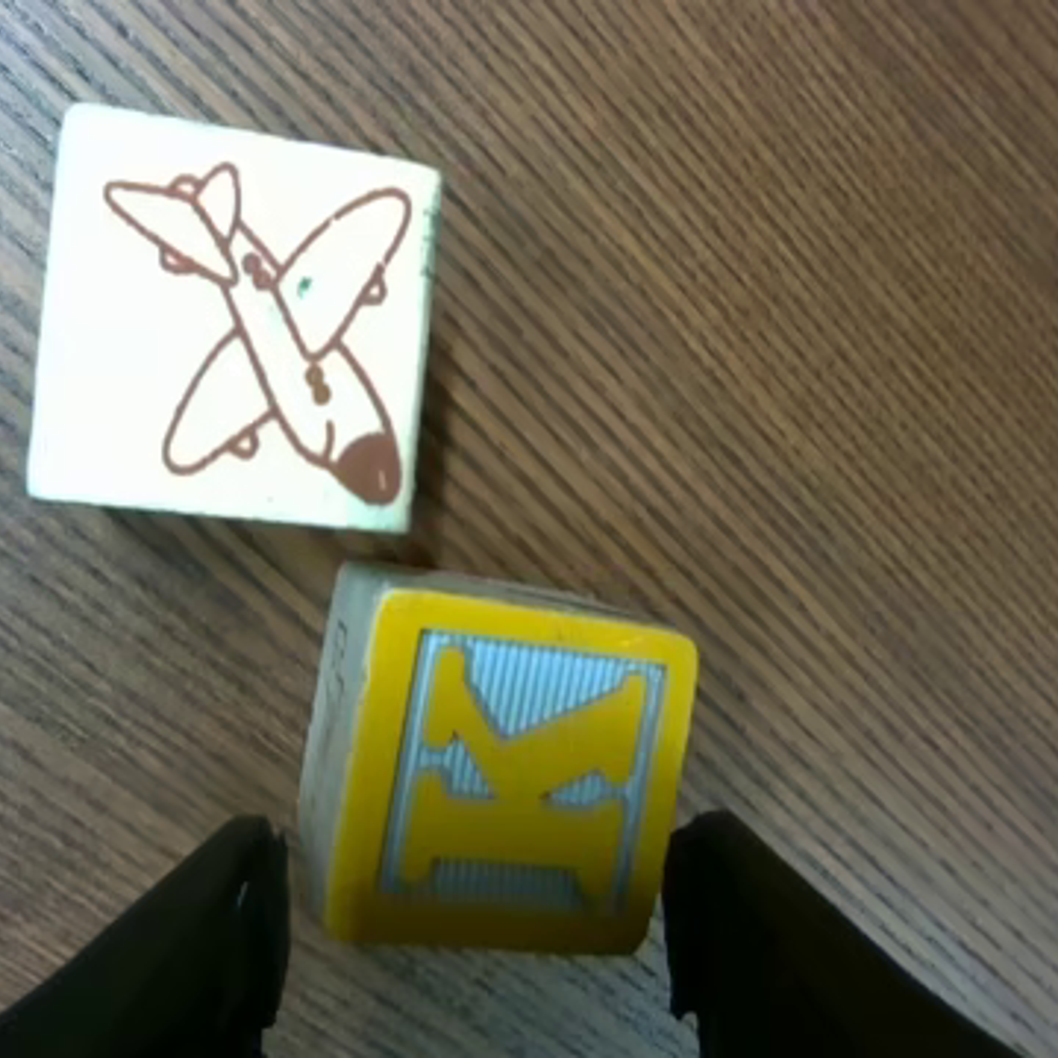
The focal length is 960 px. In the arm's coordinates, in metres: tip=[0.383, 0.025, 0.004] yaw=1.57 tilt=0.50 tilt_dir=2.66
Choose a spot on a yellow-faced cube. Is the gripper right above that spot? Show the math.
Yellow-faced cube: pixel (504, 695)
Going straight down, the gripper lands at: (480, 868)
Offset right in the image ≈ -0.001 m
Offset up in the image ≈ 0.020 m
Image right, in the arm's axes = (cos(yaw), sin(yaw)) = (cos(1.57), sin(1.57)) = (0.001, 1.000)
Image up, in the arm's axes = (-sin(yaw), cos(yaw)) = (-1.000, 0.001)
Move = offset right × image right + offset up × image up = -0.001 × (0.001, 1.000) + 0.020 × (-1.000, 0.001) = (-0.020, -0.001) m
New position = tip + move = (0.383, 0.025) + (-0.020, -0.001) = (0.363, 0.024) m
Length of the move = √((-0.020)² + (-0.001)²) = 0.02002 m
Lined up (within 0.02 m)? 0.02002 ≥ 0.02, so no
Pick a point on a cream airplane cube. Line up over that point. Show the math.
Cream airplane cube: pixel (242, 239)
Going straight down, the gripper lands at: (480, 868)
Offset right in the image ≈ -0.023 m
Offset up in the image ≈ 0.056 m
Image right, in the arm's axes = (cos(yaw), sin(yaw)) = (cos(1.57), sin(1.57)) = (0.001, 1.000)
Image up, in the arm's axes = (-sin(yaw), cos(yaw)) = (-1.000, 0.001)
Move = offset right × image right + offset up × image up = -0.023 × (0.001, 1.000) + 0.056 × (-1.000, 0.001) = (-0.056, -0.023) m
New position = tip + move = (0.383, 0.025) + (-0.056, -0.023) = (0.327, 0.002) m
Length of the move = √((-0.056)² + (-0.023)²) = 0.061 m
Lined up already (within 0.02 m)? 0.061 ≥ 0.02, so no
